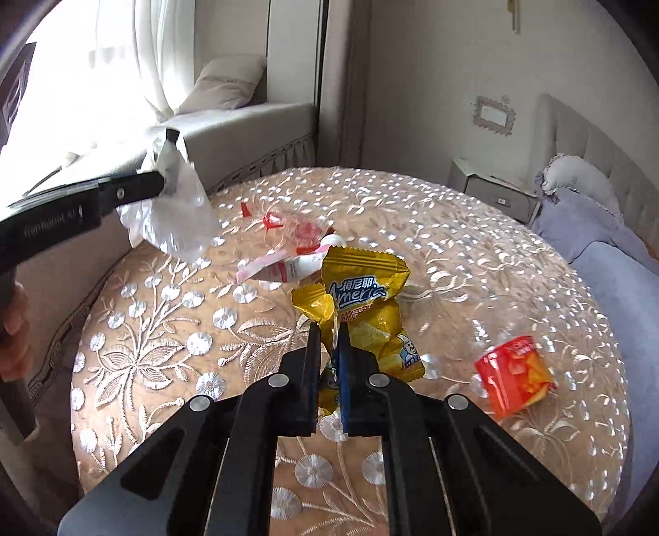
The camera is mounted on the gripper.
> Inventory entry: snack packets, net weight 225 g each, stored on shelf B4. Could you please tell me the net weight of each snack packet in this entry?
225 g each.
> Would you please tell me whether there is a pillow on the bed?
Yes, there is a pillow on the bed.
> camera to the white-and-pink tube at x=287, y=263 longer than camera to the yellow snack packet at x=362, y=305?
Yes.
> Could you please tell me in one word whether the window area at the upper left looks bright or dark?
Bright.
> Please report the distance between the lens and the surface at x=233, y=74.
83.4 cm.
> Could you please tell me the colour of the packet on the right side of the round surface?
The packet on the right is mainly red.
